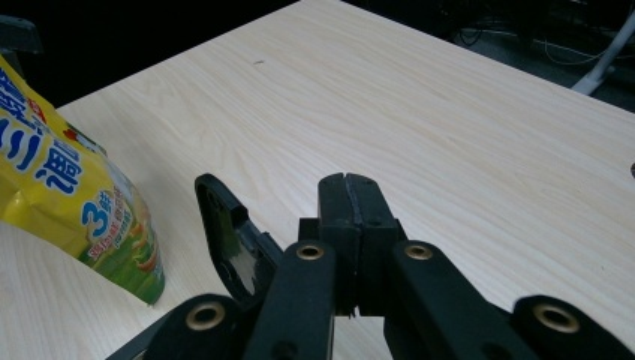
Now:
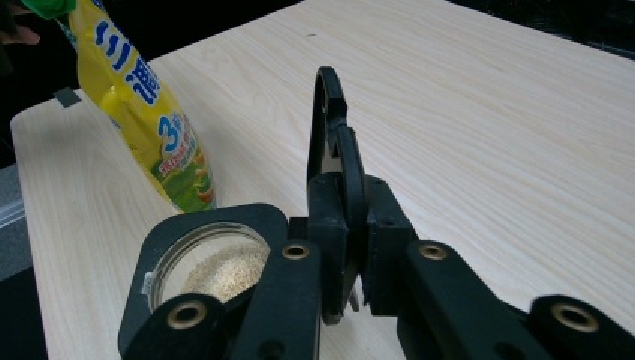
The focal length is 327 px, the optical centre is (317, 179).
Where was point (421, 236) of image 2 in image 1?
hidden
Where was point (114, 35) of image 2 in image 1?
[17, 130]
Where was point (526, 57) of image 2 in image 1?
[468, 84]
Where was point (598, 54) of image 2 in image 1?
[532, 80]
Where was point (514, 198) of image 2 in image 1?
[456, 240]
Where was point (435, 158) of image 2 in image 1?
hidden
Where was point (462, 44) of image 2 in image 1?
[408, 70]
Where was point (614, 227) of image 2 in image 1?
[544, 265]
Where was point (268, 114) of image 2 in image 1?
[216, 156]
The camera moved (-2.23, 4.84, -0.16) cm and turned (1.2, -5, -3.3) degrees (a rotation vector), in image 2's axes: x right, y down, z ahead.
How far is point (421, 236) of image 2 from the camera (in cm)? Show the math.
Same point in image 1: hidden, so can't triangulate
Depth by eye ≈ 24.3 cm
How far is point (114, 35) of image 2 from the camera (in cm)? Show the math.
Same point in image 1: (17, 130)
Lens distortion: small
Corrected for the turn = (17, 130) rotated by (-1.2, 5, 3.3) degrees = (69, 125)
Shift in y = 125 − 35 = 90 px
Pixels from centre = 125 − 179 = -54 px
Depth = (focal length × move down − pixels from centre × move ahead) ÷ shift = (327 × 4.84 − (-54) × (-0.16)) ÷ 90 = (1582.68 − 8.64) ÷ 90 = 1574.04 ÷ 90 = 17.5 cm
